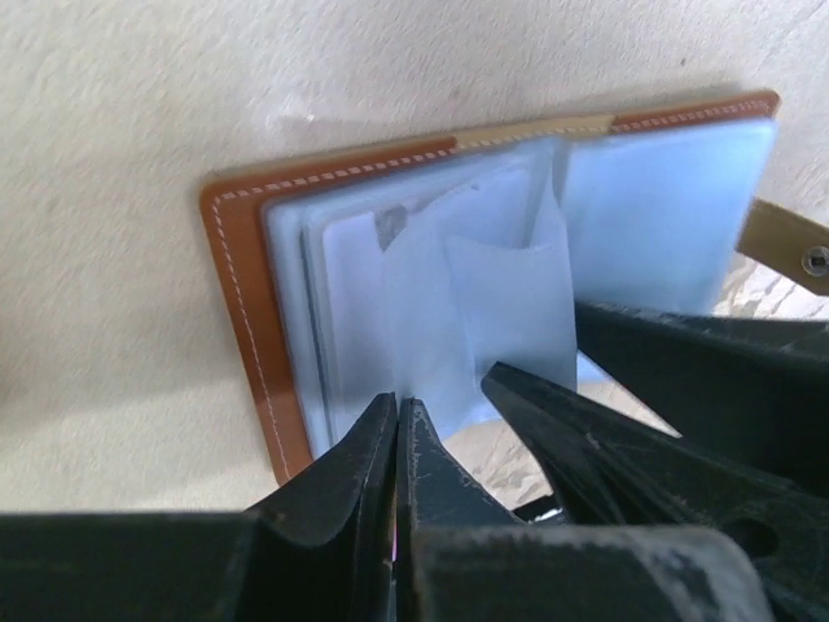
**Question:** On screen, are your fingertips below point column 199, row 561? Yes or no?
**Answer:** No.

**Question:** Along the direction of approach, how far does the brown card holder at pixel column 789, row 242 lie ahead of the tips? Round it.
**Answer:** About 6 cm.

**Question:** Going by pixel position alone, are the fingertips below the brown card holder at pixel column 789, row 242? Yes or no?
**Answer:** Yes.

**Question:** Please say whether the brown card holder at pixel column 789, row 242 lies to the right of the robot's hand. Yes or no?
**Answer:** Yes.

